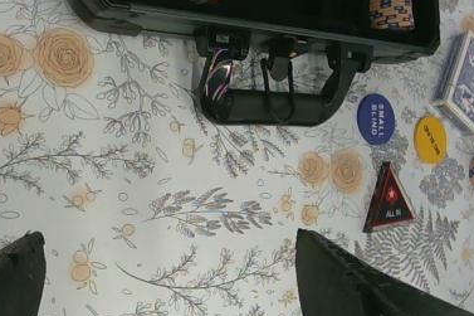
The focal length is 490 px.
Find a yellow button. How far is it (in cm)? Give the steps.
Position in the image: (431, 135)
Edges: (431, 116), (431, 163)
Size in pixels = 163 − 116 = 47 px
Real size ≈ 4.7 cm
Depth = focal length × real size / size in pixels = 490 × 4.7 / 47 = 49.0 cm
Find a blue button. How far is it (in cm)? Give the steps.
Position in the image: (375, 112)
Edges: (375, 95), (375, 145)
Size in pixels = 145 − 95 = 50 px
Real size ≈ 4.7 cm
Depth = focal length × real size / size in pixels = 490 × 4.7 / 50 = 46.1 cm
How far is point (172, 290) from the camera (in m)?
0.351
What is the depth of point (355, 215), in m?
0.440
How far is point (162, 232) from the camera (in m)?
0.348
